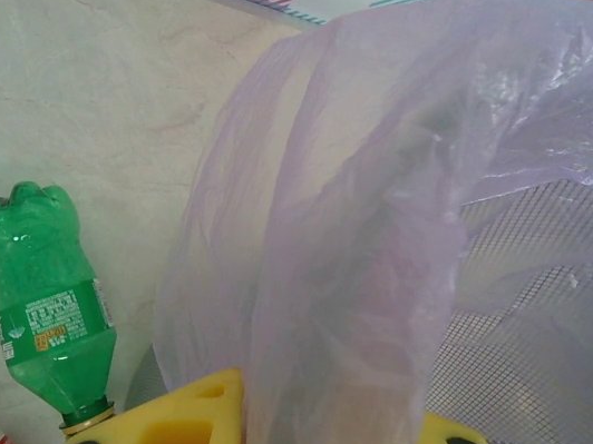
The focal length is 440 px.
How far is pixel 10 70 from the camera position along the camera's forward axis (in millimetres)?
308

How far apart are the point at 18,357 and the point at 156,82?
244 millimetres

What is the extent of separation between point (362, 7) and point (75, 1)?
0.315m

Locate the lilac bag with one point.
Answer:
(362, 237)

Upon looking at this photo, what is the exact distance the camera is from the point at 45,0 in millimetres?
336

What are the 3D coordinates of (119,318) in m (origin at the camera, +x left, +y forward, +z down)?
(0.127, 0.304, 0.070)

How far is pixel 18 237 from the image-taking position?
24.5cm

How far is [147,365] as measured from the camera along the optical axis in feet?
1.004

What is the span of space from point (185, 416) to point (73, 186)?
0.289 m

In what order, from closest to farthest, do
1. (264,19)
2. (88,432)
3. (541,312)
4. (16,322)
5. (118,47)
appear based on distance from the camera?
(88,432) → (16,322) → (541,312) → (118,47) → (264,19)

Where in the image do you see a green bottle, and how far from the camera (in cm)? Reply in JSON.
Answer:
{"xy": [46, 305], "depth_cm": 23.2}

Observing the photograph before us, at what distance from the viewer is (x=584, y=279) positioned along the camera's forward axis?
23.7cm

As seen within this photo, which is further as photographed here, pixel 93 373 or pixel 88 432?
pixel 93 373

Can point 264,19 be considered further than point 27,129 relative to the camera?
Yes

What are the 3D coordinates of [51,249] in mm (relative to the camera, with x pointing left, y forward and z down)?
(148, 253, 17)

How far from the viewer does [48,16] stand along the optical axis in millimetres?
334

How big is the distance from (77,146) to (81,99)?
0.040 m

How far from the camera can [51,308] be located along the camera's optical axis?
0.233 m

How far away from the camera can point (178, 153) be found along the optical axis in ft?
1.197
